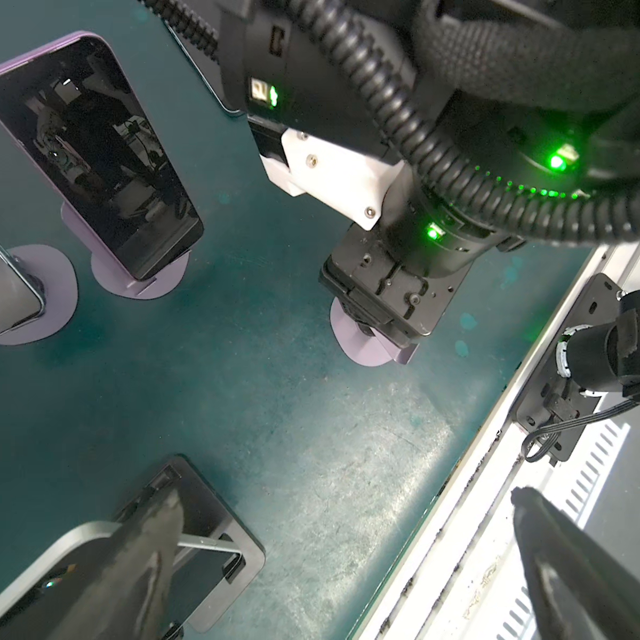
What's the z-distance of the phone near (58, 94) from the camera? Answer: 20.1 centimeters
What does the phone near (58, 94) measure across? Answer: 6.9 centimeters
